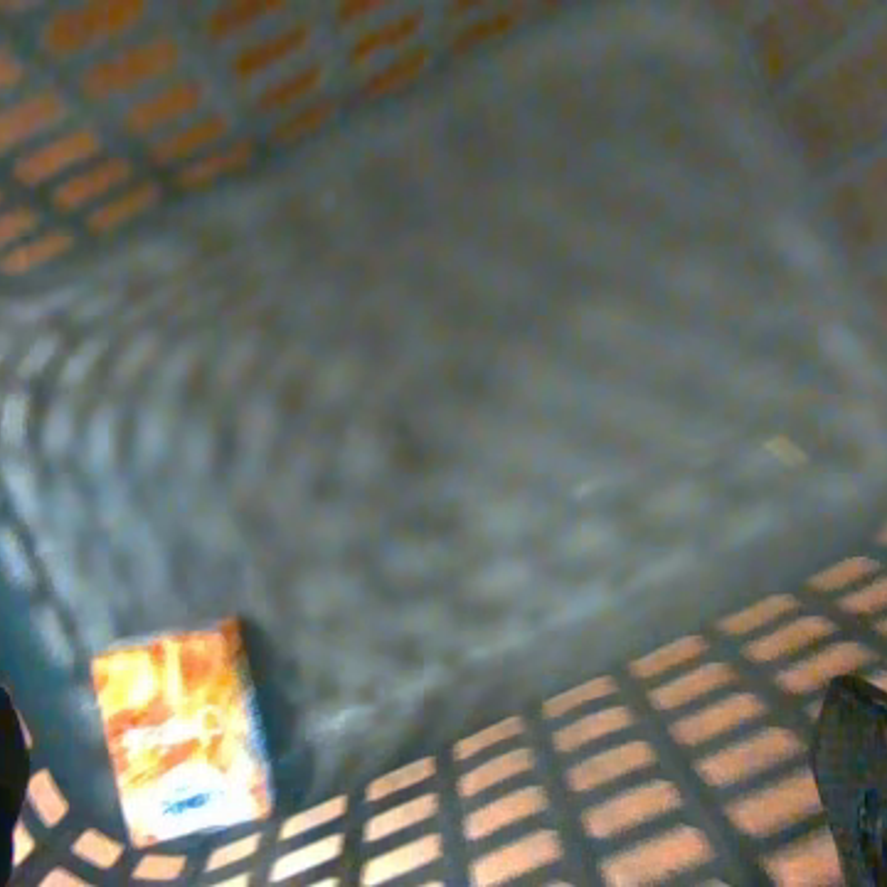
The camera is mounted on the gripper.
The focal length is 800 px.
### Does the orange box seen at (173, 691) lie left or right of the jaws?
left

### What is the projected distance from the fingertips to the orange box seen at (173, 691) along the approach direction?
roughly 15.3 centimeters

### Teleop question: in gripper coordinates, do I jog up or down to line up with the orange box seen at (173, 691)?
down

